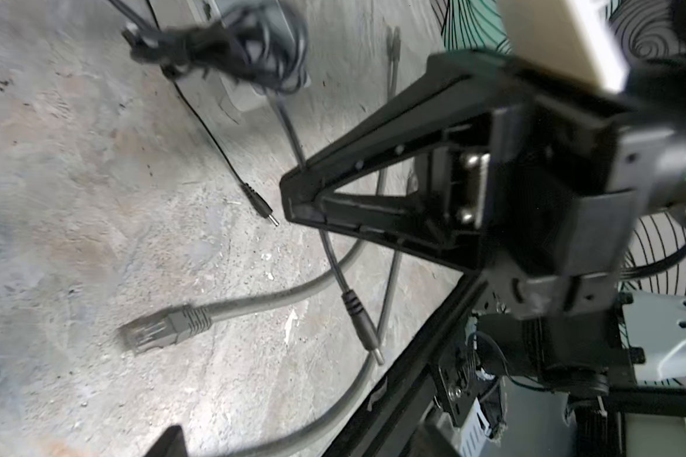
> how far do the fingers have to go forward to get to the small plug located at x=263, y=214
18.5 centimetres forward.
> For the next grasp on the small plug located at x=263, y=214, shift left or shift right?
Going by the photo, left.
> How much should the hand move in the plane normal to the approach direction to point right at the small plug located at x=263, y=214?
Move the gripper 2.2 centimetres left and 3.6 centimetres down.
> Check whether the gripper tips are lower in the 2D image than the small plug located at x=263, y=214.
Yes.
